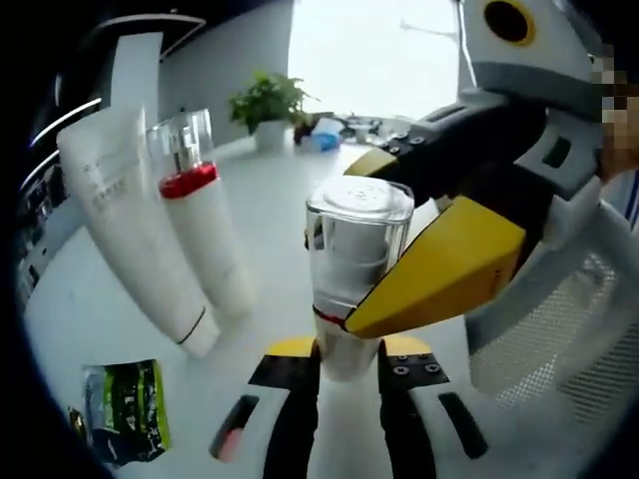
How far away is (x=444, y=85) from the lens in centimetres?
139.7

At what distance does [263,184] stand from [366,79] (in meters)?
1.89

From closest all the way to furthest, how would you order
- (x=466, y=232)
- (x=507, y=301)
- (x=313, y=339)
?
1. (x=466, y=232)
2. (x=313, y=339)
3. (x=507, y=301)

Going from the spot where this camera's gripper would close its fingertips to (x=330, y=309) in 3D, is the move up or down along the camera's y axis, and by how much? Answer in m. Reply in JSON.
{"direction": "up", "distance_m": 0.029}

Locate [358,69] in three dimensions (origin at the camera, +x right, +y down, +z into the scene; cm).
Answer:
(17.9, -169.5, 150.9)

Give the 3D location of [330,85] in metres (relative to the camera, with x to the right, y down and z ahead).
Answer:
(-0.093, -1.588, 1.660)

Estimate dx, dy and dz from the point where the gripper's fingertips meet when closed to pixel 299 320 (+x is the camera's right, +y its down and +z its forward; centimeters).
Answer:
(-3.3, 1.4, 4.7)

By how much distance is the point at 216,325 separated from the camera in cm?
14.8

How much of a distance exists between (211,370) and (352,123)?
1275 millimetres

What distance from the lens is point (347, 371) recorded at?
0.10 meters

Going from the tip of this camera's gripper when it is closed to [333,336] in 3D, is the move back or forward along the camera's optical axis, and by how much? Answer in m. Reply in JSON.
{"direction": "back", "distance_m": 0.046}

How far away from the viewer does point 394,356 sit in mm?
82

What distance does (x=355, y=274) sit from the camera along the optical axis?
61 millimetres

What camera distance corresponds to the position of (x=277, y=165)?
0.58m

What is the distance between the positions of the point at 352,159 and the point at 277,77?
54.9 cm

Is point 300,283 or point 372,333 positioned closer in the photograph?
point 372,333

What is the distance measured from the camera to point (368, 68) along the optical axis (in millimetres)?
1481

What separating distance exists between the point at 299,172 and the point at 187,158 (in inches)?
17.24

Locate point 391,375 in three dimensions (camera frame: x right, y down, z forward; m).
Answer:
(0.020, 0.051, 0.070)

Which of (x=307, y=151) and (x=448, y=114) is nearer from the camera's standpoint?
(x=448, y=114)

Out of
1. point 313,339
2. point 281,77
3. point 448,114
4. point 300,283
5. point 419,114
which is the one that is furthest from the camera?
point 419,114

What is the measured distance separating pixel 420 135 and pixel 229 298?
0.17 m

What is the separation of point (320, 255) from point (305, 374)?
5.0 cm

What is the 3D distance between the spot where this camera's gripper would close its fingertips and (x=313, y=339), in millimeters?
26

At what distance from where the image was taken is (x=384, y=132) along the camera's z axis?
3.841 feet

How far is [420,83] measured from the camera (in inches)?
57.46

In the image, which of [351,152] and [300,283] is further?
[351,152]
